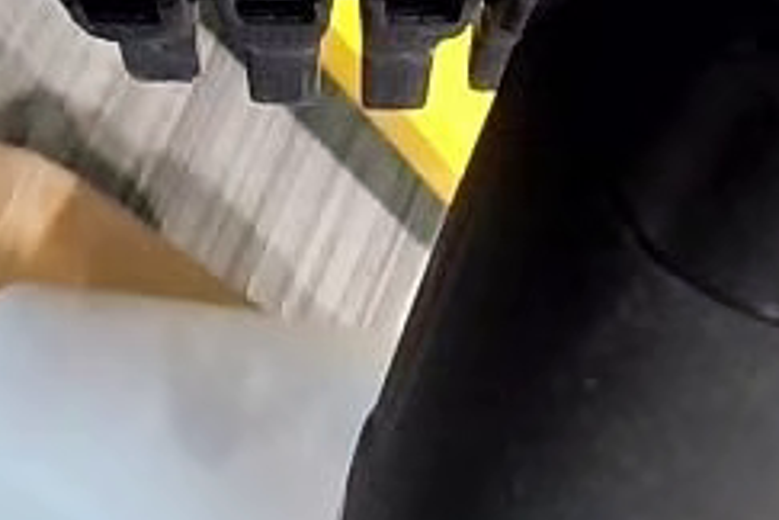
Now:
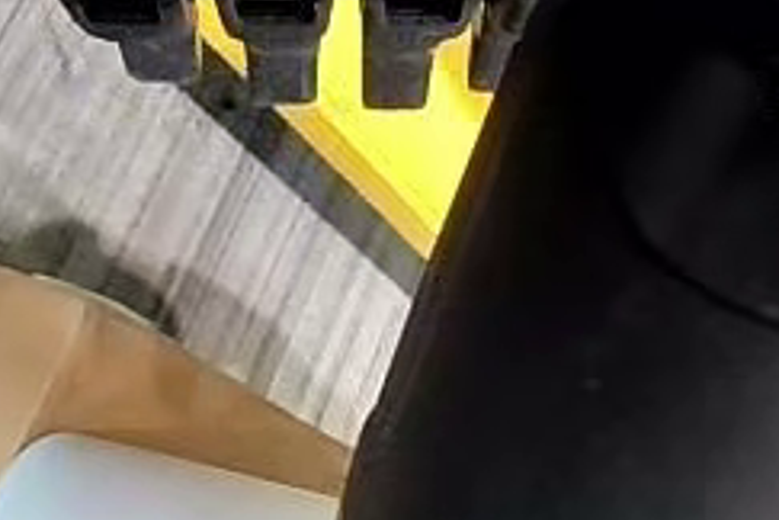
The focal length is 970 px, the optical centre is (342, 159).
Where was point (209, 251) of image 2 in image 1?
[181, 147]
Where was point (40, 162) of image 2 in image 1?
out of view
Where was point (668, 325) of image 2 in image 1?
on the gripper
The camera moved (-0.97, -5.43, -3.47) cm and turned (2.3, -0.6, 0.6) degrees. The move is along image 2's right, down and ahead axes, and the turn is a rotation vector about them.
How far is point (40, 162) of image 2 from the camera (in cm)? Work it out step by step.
Same point in image 1: out of view, so can't triangulate
Depth by eye ≈ 67.0 cm
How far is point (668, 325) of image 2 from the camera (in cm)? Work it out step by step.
Same point in image 1: it moves with the camera, so can't triangulate
Depth by eye ≈ 7.0 cm
